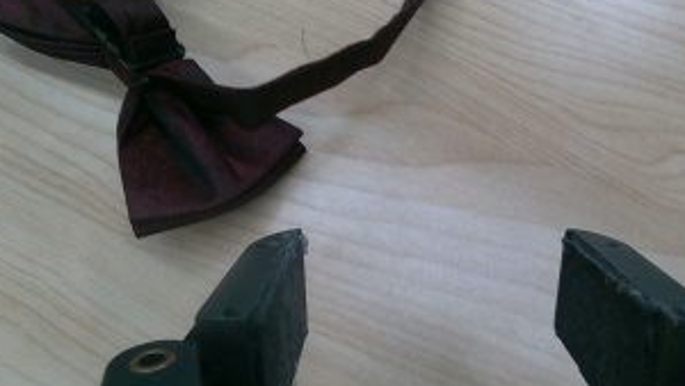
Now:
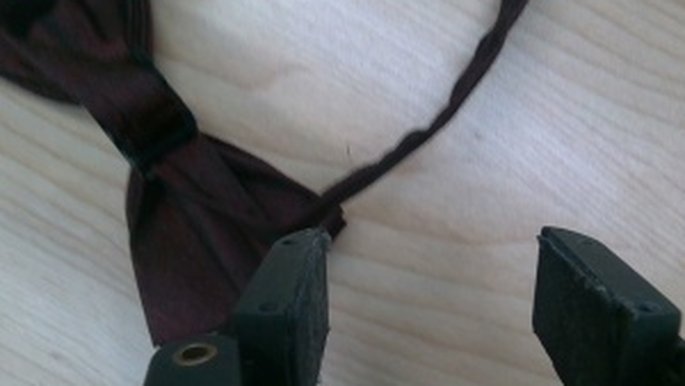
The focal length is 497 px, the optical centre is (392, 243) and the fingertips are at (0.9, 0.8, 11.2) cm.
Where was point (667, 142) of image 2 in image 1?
[561, 85]
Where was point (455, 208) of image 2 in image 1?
[398, 140]
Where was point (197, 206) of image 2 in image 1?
[178, 117]
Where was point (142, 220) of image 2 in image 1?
[130, 137]
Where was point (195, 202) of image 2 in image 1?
[176, 112]
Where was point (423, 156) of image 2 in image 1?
[367, 101]
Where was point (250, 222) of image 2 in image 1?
[222, 139]
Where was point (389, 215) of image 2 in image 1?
[343, 147]
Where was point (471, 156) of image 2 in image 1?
[408, 100]
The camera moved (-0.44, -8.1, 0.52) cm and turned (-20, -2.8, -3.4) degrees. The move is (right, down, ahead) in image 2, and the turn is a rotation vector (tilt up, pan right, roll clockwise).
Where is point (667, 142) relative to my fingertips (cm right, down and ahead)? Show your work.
Same point in image 1: (561, 85)
Lens distortion: small
With the camera's turn undone = (561, 85) rotated by (20, 2.8, 3.4) degrees = (643, -132)
Shift in y = -132 − 142 = -274 px
Pixels from centre = -132 − 243 = -375 px
Depth = (focal length × move down − pixels from centre × move ahead) / shift = (497 × (-8.1) − (-375) × 0.52) / (-274) = (-4025.7 − (-195)) / (-274) = -3830.7 / (-274) = 14.0 cm
Right of the camera = (x − centre x) × depth / focal length = (667 − 392) × 14.0 / 497 = 7.7 cm
Down from the camera = (y − centre y) × depth / focal length = (142 − 243) × 14.0 / 497 = -2.8 cm
From the fingertips = (right, down, depth) − fingertips = (7.7, -2.8, 14.0) − (0.9, 0.8, 11.2) = (6.8, -3.6, 2.8) cm
Between the fingers? no
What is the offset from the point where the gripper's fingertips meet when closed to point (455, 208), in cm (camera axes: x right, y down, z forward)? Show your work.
Same point in image 1: (398, 140)
Lens distortion: small
With the camera's turn undone = (398, 140) rotated by (20, 2.8, 3.4) degrees = (438, -63)
Shift in y = -63 − 208 = -271 px
Pixels from centre = -63 − 243 = -306 px
Depth = (focal length × move down − pixels from centre × move ahead) / shift = (497 × (-8.1) − (-306) × 0.52) / (-271) = (-4025.7 − (-159.12)) / (-271) = -3866.58 / (-271) = 14.3 cm
Right of the camera = (x − centre x) × depth / focal length = (455 − 392) × 14.3 / 497 = 1.8 cm
Down from the camera = (y − centre y) × depth / focal length = (208 − 243) × 14.3 / 497 = -1.0 cm
From the fingertips = (right, down, depth) − fingertips = (1.8, -1.0, 14.3) − (0.9, 0.8, 11.2) = (0.9, -1.8, 3.1) cm
Between the fingers? no
